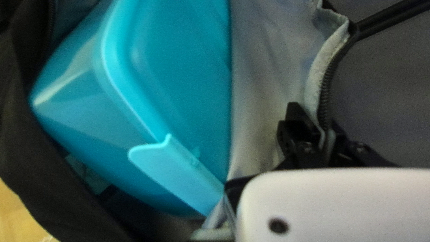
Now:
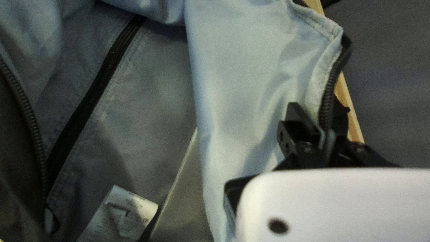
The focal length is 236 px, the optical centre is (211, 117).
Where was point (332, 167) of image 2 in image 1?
on the gripper
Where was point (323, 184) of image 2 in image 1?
on the gripper
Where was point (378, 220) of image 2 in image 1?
on the gripper
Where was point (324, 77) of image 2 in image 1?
moved
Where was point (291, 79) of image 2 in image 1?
hidden
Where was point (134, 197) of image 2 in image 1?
out of view
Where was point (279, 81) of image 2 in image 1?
hidden
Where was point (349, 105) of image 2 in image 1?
hidden
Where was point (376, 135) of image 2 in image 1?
hidden
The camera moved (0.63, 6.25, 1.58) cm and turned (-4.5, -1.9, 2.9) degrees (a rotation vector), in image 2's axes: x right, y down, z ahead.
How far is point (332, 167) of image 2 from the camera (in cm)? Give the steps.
Same point in image 1: it moves with the camera, so can't triangulate
Depth by eye ≈ 11.8 cm
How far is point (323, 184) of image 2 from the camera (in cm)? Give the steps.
Same point in image 1: it moves with the camera, so can't triangulate
Depth by eye ≈ 7.5 cm
